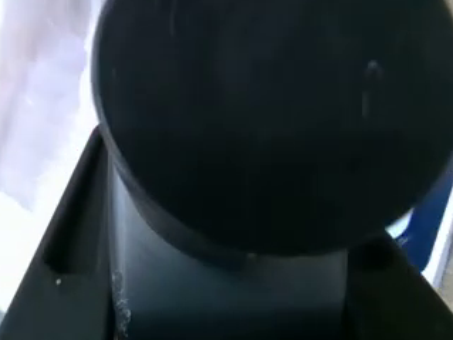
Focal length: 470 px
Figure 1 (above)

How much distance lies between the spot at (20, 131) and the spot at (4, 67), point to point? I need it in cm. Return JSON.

{"value_cm": 6.3}

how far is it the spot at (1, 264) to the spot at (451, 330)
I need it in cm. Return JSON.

{"value_cm": 22.8}

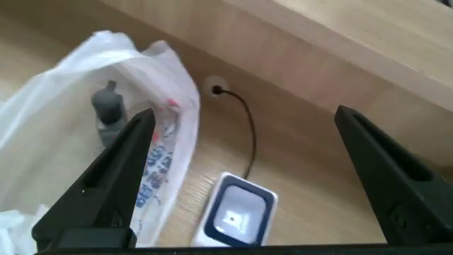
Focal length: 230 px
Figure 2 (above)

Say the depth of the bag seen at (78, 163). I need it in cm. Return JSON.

{"value_cm": 35.4}

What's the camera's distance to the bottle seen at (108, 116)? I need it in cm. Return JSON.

{"value_cm": 31.3}

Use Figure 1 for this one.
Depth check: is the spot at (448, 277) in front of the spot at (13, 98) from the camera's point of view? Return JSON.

{"value": true}

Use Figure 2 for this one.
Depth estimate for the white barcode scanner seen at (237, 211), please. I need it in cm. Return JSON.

{"value_cm": 32.5}

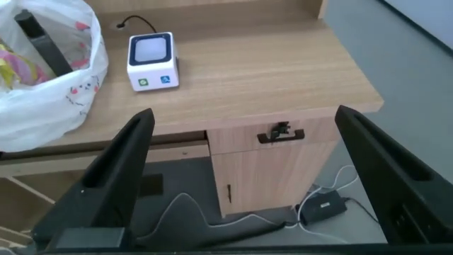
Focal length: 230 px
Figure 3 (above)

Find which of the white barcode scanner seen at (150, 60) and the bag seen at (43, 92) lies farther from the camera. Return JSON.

{"value": "white barcode scanner"}

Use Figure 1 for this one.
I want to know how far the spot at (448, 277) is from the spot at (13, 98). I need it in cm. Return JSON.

{"value_cm": 34.8}

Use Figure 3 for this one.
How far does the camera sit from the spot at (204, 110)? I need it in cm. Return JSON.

{"value_cm": 45.4}

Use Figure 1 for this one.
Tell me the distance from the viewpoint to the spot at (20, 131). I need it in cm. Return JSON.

{"value_cm": 37.9}

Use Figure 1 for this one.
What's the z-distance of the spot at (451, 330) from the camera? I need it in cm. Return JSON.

{"value_cm": 8.1}

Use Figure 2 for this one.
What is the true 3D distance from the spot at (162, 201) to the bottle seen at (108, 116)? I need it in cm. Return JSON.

{"value_cm": 13.6}

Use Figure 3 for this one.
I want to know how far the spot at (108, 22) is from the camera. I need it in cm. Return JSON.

{"value_cm": 66.8}

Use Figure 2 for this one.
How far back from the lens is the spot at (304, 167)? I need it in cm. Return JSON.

{"value_cm": 46.2}

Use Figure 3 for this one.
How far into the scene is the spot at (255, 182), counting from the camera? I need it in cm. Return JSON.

{"value_cm": 74.9}

